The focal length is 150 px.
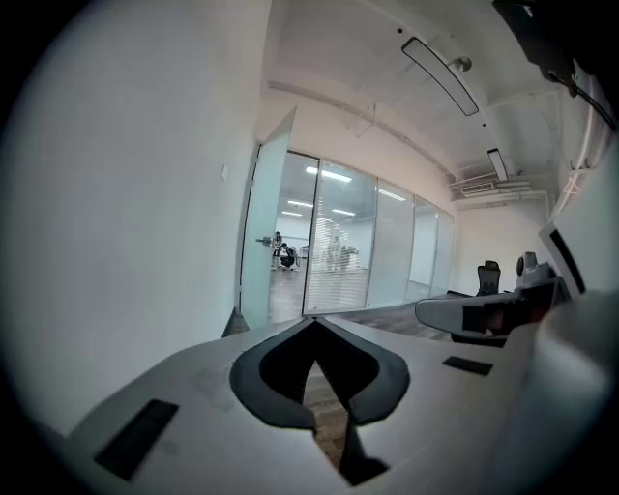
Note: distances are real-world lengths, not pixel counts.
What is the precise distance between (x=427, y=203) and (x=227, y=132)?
12.456 feet

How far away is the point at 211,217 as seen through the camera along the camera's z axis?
79.5 centimetres

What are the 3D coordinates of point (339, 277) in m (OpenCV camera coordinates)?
(0.425, 0.475, 2.156)

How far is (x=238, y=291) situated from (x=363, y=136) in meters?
3.140

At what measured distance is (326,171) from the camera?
79.45 inches

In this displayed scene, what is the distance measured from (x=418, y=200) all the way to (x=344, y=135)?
201.4cm

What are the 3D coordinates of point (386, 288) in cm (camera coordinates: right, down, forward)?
(136.1, 76.9, 245.1)

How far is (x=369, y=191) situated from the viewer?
7.410ft

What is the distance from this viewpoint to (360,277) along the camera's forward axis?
2268 millimetres

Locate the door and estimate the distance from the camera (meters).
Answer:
(263,232), 1.226 meters

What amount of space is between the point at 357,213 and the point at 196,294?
219.3 centimetres

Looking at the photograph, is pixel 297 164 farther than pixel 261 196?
Yes

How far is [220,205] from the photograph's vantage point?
0.919 m

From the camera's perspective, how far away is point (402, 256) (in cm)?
253.9

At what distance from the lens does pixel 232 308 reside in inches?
63.86

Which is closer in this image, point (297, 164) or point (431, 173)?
point (297, 164)

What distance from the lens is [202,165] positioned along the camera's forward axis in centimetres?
54.7

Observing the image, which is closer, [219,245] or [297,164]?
[219,245]
